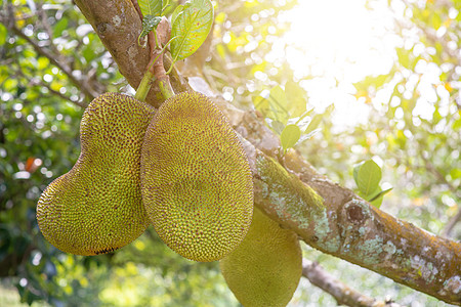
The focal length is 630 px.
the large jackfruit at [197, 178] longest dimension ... 1.1 ft
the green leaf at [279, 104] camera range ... 5.0 ft
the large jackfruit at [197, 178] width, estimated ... 0.7 ft
